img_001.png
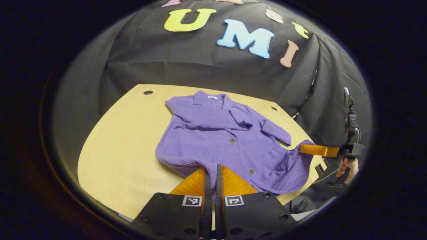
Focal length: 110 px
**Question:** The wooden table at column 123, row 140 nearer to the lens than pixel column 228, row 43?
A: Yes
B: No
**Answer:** A: Yes

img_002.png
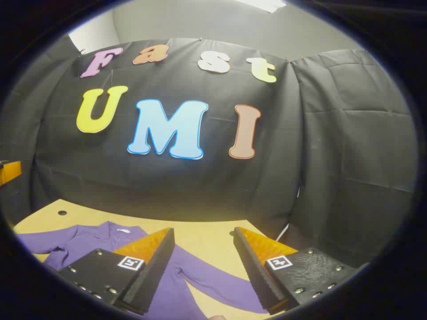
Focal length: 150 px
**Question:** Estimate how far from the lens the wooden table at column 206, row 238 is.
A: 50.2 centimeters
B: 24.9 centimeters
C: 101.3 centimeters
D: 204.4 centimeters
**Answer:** A: 50.2 centimeters

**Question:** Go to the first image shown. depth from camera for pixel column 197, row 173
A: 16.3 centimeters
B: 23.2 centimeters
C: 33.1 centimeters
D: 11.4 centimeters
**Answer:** D: 11.4 centimeters

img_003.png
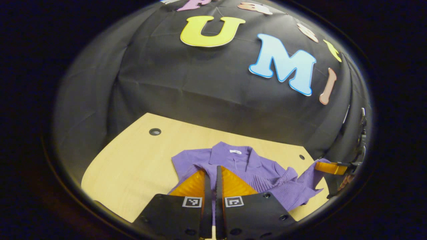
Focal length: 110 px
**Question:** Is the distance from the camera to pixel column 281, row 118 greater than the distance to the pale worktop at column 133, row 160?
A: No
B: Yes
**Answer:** B: Yes

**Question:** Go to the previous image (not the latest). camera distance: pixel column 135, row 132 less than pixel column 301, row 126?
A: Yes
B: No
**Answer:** A: Yes

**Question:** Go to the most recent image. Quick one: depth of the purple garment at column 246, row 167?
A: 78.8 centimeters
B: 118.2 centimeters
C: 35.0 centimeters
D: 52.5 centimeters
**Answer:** C: 35.0 centimeters

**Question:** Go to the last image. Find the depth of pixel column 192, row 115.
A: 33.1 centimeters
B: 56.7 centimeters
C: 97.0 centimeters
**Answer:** B: 56.7 centimeters

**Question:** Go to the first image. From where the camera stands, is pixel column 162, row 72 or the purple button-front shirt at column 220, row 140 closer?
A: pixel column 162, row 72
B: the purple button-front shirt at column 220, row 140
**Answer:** B: the purple button-front shirt at column 220, row 140

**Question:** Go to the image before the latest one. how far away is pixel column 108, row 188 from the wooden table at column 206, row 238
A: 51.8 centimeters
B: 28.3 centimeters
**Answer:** A: 51.8 centimeters

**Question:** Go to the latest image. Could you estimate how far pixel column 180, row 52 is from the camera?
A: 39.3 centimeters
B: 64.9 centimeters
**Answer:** A: 39.3 centimeters

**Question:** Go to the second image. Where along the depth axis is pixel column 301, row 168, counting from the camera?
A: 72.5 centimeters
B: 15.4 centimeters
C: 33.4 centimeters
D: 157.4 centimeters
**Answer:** A: 72.5 centimeters

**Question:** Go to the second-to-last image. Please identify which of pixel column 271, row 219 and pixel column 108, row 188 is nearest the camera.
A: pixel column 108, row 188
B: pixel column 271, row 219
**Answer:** A: pixel column 108, row 188

